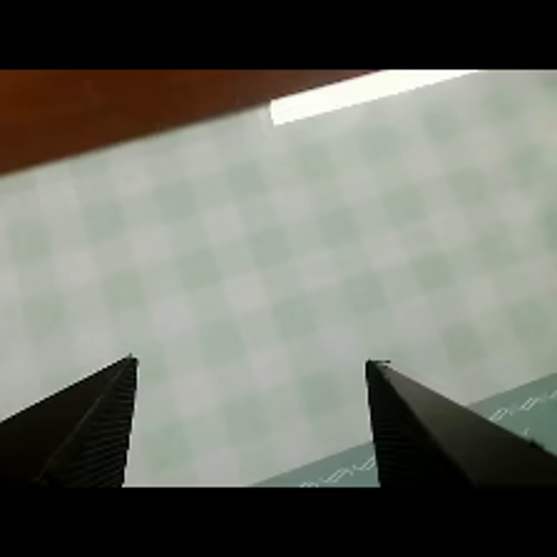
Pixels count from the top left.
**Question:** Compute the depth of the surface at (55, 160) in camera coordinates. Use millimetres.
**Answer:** About 599 millimeters from the camera.

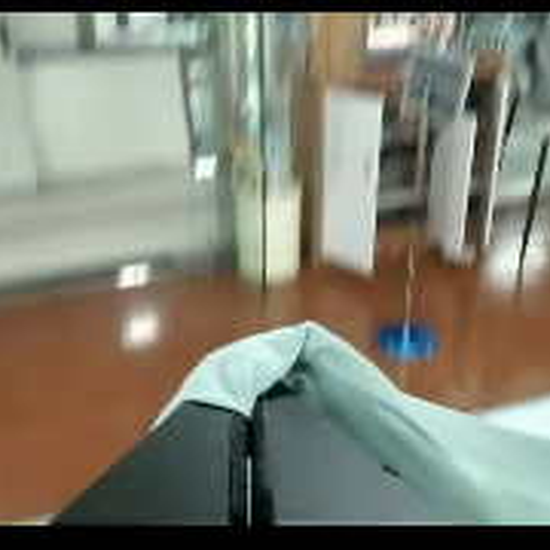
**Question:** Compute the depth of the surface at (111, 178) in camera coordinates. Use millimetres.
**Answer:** About 3960 millimeters from the camera.

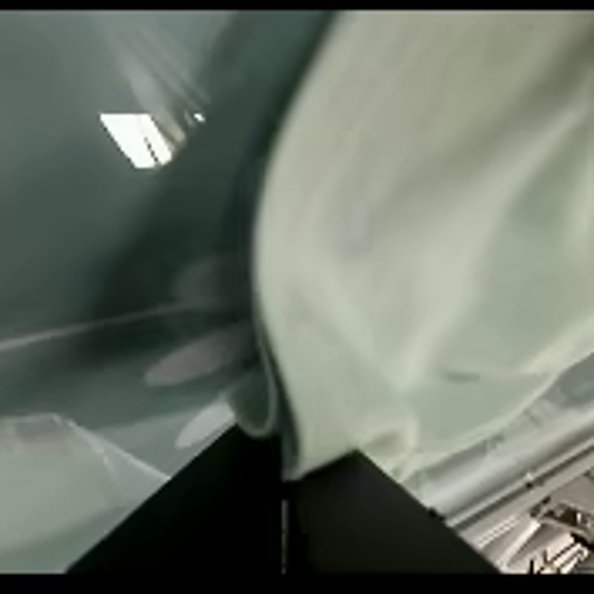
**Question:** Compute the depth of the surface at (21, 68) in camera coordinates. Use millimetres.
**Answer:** About 90 millimeters from the camera.

